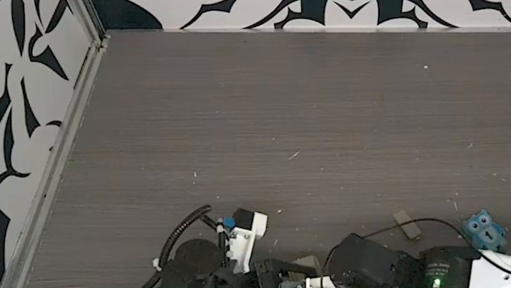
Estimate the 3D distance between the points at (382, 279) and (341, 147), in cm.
47.8
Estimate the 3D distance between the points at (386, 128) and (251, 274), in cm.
43.7
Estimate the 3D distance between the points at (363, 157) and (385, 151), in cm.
4.6
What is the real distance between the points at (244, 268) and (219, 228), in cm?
6.6
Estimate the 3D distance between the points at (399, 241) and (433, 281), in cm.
37.2
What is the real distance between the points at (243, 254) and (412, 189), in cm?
36.0
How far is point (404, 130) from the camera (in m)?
1.055
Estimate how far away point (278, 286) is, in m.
0.738
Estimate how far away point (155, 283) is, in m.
0.651
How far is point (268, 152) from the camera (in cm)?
104.1
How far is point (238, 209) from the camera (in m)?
0.781
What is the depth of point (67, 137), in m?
1.108
